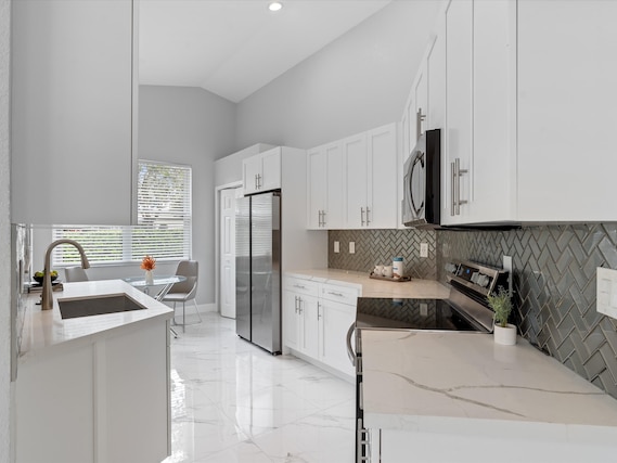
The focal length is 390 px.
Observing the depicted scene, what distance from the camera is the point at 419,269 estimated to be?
10.9 ft

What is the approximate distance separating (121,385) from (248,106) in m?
4.90

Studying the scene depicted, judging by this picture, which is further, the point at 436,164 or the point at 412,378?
the point at 436,164

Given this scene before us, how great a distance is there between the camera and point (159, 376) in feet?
6.53

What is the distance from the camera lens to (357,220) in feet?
11.6

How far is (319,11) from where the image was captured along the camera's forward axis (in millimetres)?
3804

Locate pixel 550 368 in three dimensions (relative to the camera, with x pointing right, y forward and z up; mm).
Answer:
(738, 1178, -417)

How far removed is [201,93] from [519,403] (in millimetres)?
5961

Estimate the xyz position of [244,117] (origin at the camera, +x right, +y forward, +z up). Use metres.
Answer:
(-0.99, 6.03, 1.76)

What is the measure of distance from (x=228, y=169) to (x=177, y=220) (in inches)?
41.8

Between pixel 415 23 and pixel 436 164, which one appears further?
pixel 415 23

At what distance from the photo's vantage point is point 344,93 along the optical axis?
4.16 metres

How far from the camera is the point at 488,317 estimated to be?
5.37ft

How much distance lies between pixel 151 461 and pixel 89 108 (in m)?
1.69

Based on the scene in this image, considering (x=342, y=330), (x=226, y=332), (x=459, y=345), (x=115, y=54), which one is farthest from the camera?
(x=226, y=332)

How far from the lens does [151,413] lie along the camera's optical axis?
192cm

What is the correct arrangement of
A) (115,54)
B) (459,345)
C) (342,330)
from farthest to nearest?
1. (342,330)
2. (459,345)
3. (115,54)

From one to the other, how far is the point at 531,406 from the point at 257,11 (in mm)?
3998

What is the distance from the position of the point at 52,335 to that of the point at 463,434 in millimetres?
1560

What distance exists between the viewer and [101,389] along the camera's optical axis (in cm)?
167

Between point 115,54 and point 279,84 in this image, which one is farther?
point 279,84

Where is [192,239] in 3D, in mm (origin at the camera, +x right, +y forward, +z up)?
(-1720, 5788, -112)

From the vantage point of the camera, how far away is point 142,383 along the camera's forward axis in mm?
1872
